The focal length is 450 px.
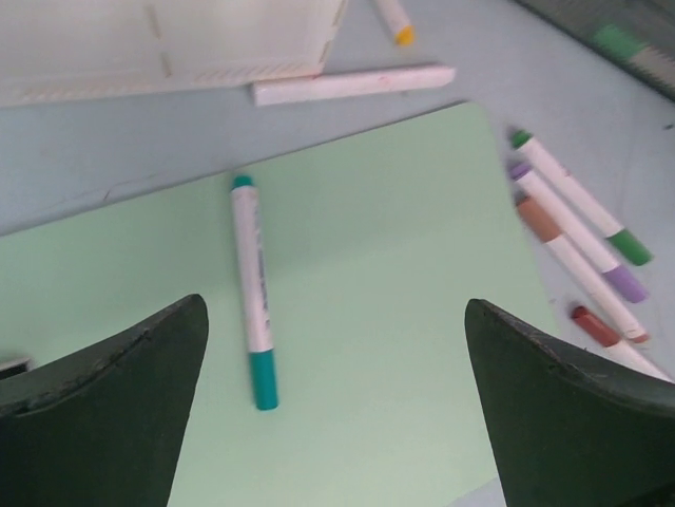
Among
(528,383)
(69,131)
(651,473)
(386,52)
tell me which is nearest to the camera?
(651,473)

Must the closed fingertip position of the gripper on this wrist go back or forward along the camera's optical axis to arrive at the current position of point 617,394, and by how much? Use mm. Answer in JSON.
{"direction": "back", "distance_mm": 78}

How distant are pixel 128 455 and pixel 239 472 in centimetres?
15.7

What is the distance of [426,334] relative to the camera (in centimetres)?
26.5

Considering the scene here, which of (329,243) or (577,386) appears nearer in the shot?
(577,386)

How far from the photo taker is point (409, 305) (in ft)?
0.865

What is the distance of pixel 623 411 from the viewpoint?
0.218 feet

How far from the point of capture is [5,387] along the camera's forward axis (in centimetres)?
8.0

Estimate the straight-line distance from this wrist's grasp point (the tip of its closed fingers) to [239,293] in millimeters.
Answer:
107

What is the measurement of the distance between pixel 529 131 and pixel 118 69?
24.4cm

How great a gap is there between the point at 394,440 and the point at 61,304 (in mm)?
190

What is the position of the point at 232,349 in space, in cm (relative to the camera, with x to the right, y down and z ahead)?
(-5.6, 5.1, 24.0)

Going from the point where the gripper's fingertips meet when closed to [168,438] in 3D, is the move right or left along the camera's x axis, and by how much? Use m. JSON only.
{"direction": "left", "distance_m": 0.042}

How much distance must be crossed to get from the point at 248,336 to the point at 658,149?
0.308m

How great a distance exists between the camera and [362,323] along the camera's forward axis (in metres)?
0.257

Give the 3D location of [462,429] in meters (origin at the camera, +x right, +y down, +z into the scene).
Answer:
(0.073, 0.103, 0.265)

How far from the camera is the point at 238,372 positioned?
23.9cm

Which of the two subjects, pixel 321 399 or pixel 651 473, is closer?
pixel 651 473

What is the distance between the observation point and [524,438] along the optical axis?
102 millimetres

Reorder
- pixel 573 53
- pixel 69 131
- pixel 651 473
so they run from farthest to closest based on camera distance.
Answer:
pixel 573 53 > pixel 69 131 > pixel 651 473

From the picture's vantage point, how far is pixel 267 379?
0.235 m

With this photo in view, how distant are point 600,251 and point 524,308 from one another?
6.3 cm

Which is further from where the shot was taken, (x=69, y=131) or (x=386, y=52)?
(x=386, y=52)

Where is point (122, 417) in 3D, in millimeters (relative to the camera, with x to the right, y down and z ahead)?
(-44, 34, 93)

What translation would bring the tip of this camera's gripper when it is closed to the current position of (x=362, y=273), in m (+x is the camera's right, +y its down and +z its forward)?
(0.016, -0.007, 0.110)

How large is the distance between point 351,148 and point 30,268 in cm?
17.9

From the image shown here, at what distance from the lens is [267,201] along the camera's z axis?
0.251 m
